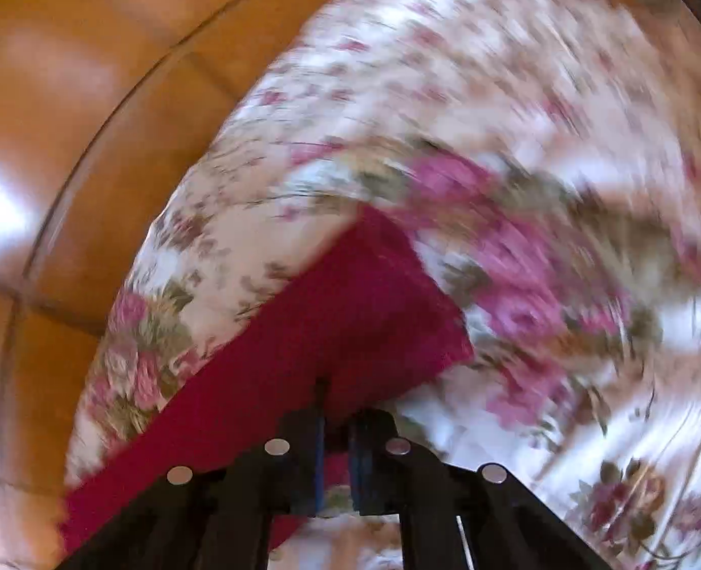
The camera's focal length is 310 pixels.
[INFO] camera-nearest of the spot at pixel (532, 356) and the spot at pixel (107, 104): spot at pixel (532, 356)
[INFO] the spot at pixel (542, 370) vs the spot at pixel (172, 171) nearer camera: spot at pixel (542, 370)
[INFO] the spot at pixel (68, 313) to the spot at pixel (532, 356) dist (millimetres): 518
